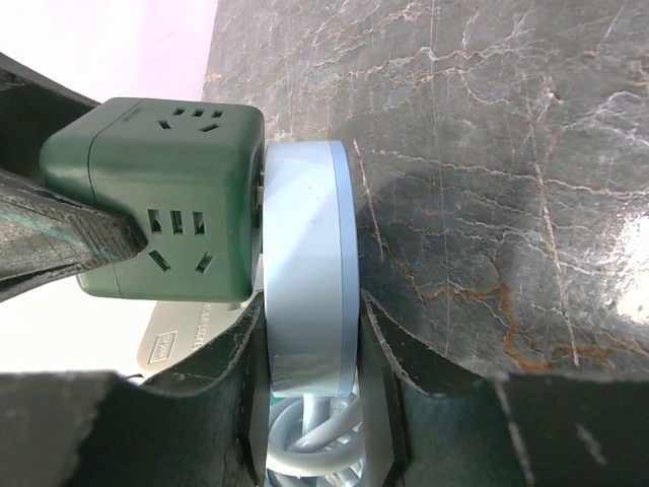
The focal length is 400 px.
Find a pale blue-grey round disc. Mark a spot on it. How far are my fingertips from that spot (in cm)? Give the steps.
Where the fingertips would meet: pixel (317, 300), depth ≈ 14.9 cm
Pale blue-grey round disc: pixel (309, 264), depth ≈ 11.4 cm
Ahead = object depth − fingertip depth = 11.4 − 14.9 = -3.5 cm
Right of the fingertips ≈ -0.2 cm
Down from the fingertips ≈ -1.5 cm
Straight-line distance = √(ahead² + right² + down²) = √((-3.5)² + (-0.2)² + (-1.5)²) = 3.8 cm
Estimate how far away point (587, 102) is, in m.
0.111
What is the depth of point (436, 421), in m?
0.047
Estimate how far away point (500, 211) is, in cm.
13.3
